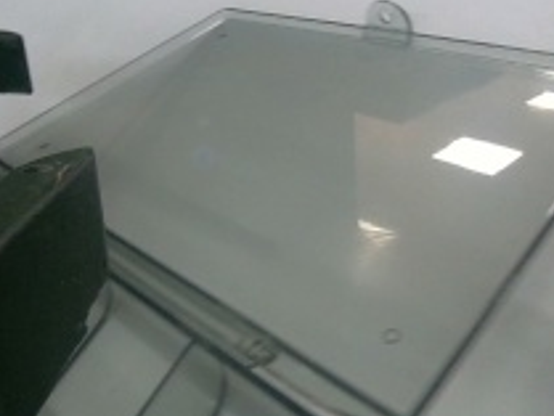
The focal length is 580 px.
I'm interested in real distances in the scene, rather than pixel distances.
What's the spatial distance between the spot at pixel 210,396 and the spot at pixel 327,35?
146 mm

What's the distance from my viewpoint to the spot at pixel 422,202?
168 mm

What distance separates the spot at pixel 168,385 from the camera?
170 mm

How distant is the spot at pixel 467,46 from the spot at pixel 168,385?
147 mm

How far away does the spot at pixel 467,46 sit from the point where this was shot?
195 mm

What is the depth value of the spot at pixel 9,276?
70 mm

